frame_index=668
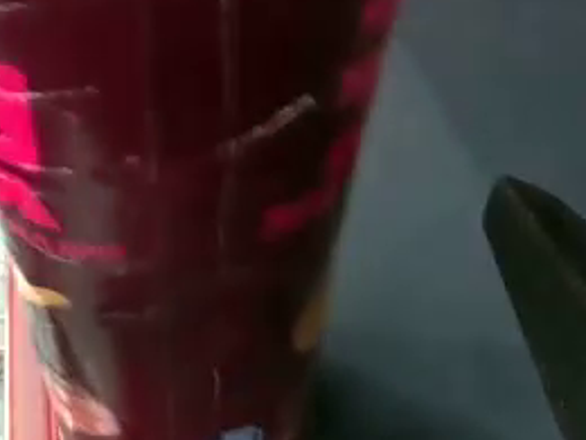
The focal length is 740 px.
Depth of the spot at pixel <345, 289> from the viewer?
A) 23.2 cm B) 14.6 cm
A)
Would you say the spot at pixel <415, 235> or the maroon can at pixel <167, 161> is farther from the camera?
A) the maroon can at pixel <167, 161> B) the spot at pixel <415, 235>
B)
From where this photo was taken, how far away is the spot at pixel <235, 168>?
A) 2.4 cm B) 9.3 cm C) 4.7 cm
B)
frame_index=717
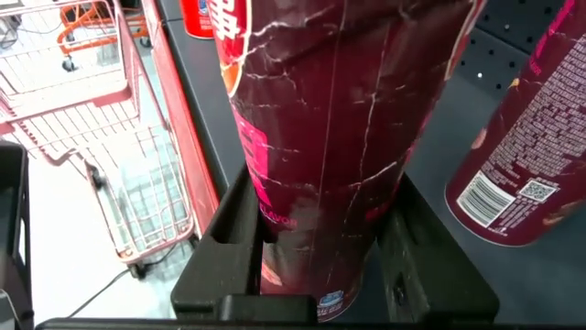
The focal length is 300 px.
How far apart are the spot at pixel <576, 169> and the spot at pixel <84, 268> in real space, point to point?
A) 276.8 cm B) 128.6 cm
B)
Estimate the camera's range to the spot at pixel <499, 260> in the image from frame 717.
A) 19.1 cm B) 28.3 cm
A)
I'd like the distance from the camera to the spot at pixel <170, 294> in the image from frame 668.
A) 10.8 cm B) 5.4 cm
A)
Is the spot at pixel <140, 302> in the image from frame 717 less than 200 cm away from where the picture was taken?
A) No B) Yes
B)
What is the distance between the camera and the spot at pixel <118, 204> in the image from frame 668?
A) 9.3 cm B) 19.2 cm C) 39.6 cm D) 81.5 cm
A)
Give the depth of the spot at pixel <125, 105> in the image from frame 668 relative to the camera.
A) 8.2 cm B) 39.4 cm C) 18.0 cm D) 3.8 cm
A)
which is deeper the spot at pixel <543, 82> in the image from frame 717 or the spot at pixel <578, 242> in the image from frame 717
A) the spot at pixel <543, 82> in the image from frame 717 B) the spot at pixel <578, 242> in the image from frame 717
B)
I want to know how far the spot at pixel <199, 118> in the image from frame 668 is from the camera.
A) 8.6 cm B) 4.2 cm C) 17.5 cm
A)
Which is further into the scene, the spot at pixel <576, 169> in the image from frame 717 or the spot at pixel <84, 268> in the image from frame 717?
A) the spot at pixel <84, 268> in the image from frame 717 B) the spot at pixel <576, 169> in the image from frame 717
A)
